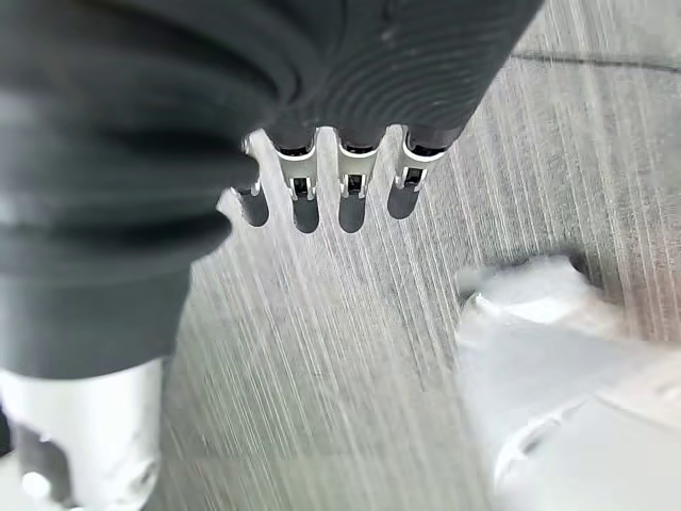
Euclidean point [203, 220]–point [295, 299] (centimeters) = 78.5
measured depth of point [226, 382] (centimeters) = 107.2
camera range to point [203, 220] (centimeters) = 6.5
point [543, 44] range from camera (centimeters) = 47.8
est. distance point [543, 44] to point [247, 166] (centimeters) = 61.1
farther of point [247, 484] and point [160, 379] = point [247, 484]
